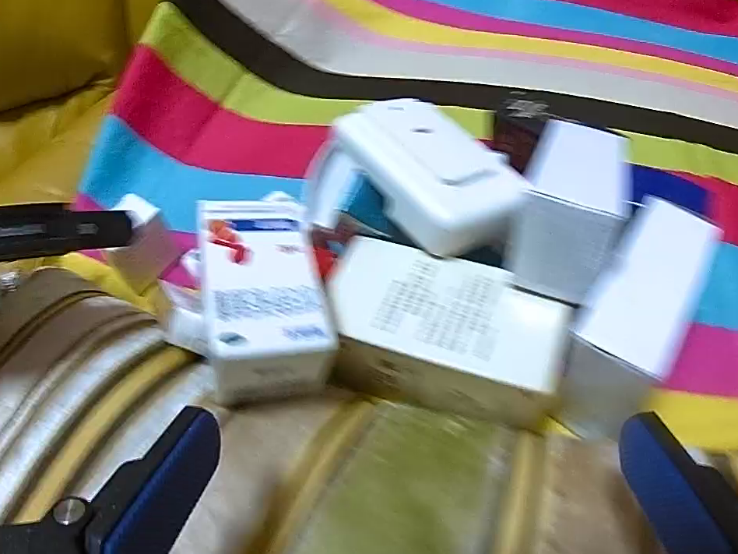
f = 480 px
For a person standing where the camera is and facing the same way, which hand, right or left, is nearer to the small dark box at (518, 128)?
right
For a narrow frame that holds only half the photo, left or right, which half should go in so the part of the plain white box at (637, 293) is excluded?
left
